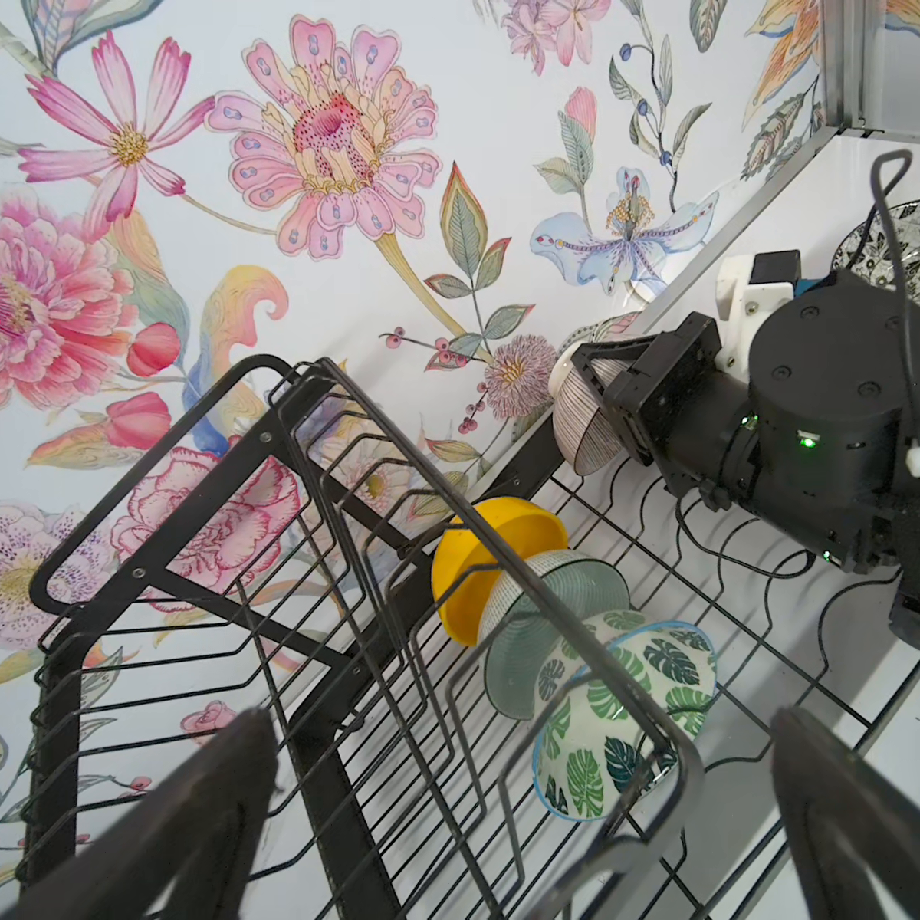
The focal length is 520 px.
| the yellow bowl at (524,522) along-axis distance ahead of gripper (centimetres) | 23.6 |
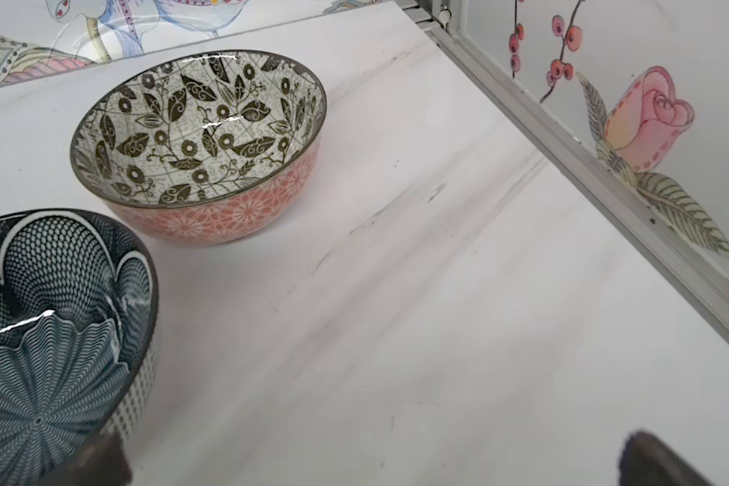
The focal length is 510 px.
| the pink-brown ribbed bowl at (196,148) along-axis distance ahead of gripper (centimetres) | 20.4 |
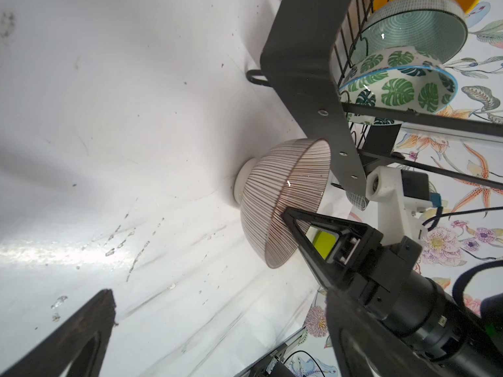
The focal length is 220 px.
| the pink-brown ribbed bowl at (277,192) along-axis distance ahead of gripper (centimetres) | 7.3 |
